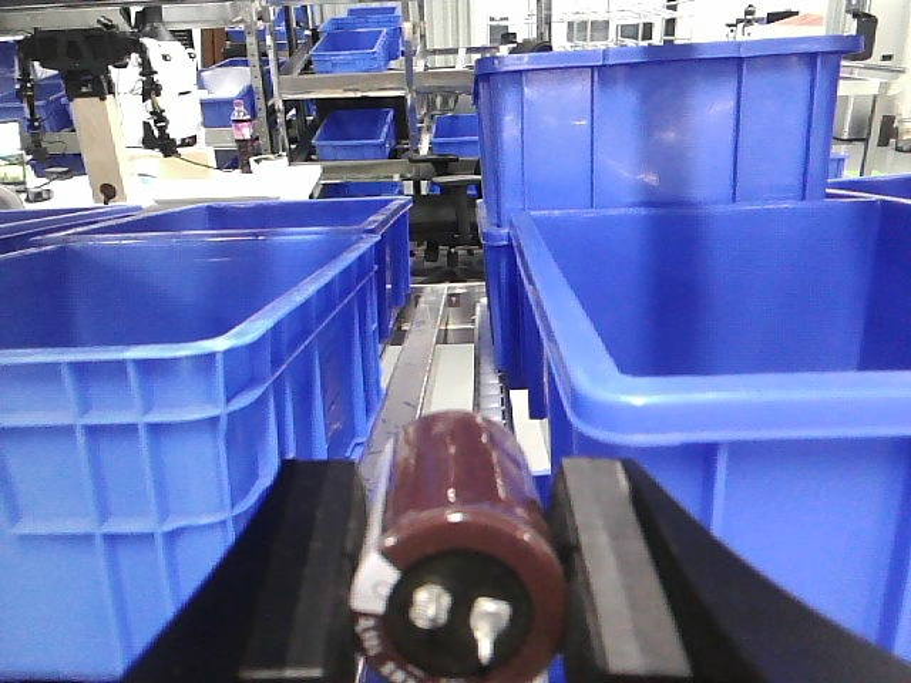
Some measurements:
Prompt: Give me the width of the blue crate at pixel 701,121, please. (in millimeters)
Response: 147 mm.

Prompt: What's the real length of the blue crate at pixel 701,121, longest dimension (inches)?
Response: 13.0 in.

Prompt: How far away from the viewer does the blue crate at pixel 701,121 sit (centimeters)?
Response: 67.0 cm.

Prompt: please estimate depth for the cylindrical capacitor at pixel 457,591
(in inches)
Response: 3.7 in.

